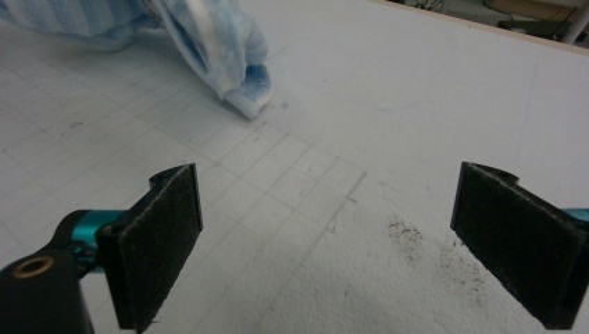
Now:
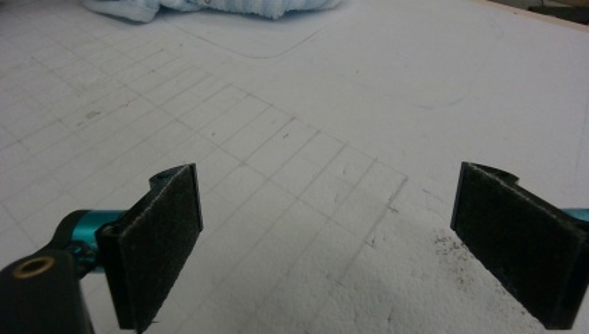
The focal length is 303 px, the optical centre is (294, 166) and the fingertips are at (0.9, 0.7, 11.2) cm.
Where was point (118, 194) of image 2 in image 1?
[100, 195]
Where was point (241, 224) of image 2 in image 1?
[213, 217]
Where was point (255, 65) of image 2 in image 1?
[229, 77]
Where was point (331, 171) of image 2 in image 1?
[297, 169]
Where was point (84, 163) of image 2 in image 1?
[67, 169]
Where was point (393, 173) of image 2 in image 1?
[354, 168]
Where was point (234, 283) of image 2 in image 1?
[206, 268]
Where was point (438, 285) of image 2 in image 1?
[390, 263]
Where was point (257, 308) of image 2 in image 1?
[226, 289]
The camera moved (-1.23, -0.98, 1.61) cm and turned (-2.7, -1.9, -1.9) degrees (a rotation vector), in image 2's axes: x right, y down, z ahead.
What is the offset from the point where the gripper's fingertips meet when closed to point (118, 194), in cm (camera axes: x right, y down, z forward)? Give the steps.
Same point in image 1: (100, 195)
Lens distortion: small
Corrected for the turn = (100, 195) rotated by (2.7, 1.9, 1.9) degrees = (114, 174)
Shift in y = 174 - 194 = -20 px
Pixels from centre = 174 - 166 = 8 px
Depth = (focal length * move down - pixels from centre * move ahead) / shift = (303 * (-0.98) - 8 * 1.61) / (-20) = (-296.94 - 12.88) / (-20) = -309.82 / (-20) = 15.5 cm
Right of the camera = (x - centre x) * depth / focal length = (118 - 294) * 15.5 / 303 = -9.0 cm
Down from the camera = (y - centre y) * depth / focal length = (194 - 166) * 15.5 / 303 = 1.4 cm
Offset = (right, down, depth) - fingertips = (-9.0, 1.4, 15.5) - (0.9, 0.7, 11.2) = (-9.9, 0.7, 4.3) cm
Would the fingertips close on that exact spot? no
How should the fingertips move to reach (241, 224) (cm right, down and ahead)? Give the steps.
Same point in image 1: (213, 217)
Lens distortion: small
Corrected for the turn = (213, 217) rotated by (2.7, 1.9, 1.9) degrees = (223, 200)
Shift in y = 200 - 224 = -24 px
Pixels from centre = 200 - 166 = 34 px
Depth = (focal length * move down - pixels from centre * move ahead) / shift = (303 * (-0.98) - 34 * 1.61) / (-24) = (-296.94 - 54.74) / (-24) = -351.68 / (-24) = 14.7 cm
Right of the camera = (x - centre x) * depth / focal length = (241 - 294) * 14.7 / 303 = -2.6 cm
Down from the camera = (y - centre y) * depth / focal length = (224 - 166) * 14.7 / 303 = 2.8 cm
Offset = (right, down, depth) - fingertips = (-2.6, 2.8, 14.7) - (0.9, 0.7, 11.2) = (-3.5, 2.1, 3.5) cm
Would the fingertips close on that exact spot? no
